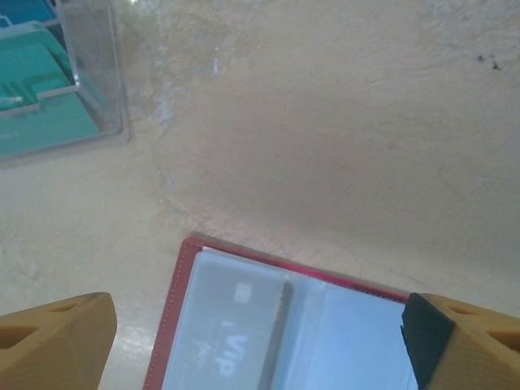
The distance from the gripper fingertips to the card holder seen at (244, 318) is what in cm? No need to be exact. Reply in plain English. -> I estimate 9 centimeters.
